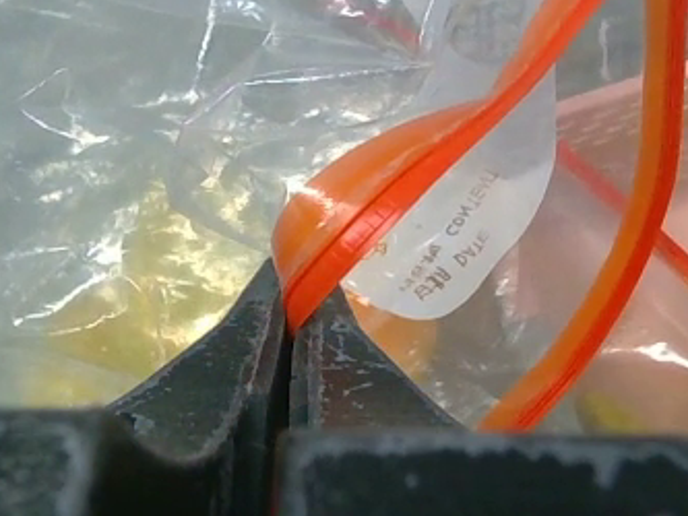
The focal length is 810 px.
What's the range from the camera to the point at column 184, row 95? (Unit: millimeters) 355 millimeters
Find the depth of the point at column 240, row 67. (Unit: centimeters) 35.4 centimeters
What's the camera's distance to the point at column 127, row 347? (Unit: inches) 13.1 inches
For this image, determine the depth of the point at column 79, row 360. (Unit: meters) 0.336 meters
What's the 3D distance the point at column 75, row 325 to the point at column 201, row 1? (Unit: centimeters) 15.3 centimeters
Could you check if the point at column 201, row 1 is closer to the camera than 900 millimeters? yes
